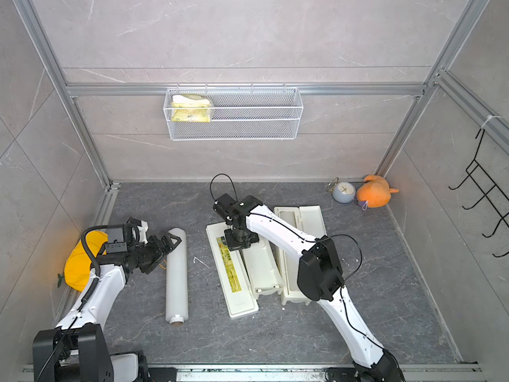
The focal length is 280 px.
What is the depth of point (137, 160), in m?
1.187
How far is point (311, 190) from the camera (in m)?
1.199
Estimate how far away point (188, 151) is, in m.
1.154
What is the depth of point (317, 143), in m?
1.119
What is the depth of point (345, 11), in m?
0.780
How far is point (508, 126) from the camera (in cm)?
68.7
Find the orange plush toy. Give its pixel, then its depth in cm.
(375, 190), 109.3 cm
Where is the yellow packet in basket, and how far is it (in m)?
(185, 108), 0.885 m
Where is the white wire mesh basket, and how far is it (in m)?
(206, 113), 0.884 m
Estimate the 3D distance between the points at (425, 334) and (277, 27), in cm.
99.0
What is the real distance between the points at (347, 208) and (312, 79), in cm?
51.5
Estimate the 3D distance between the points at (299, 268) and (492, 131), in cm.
60.2
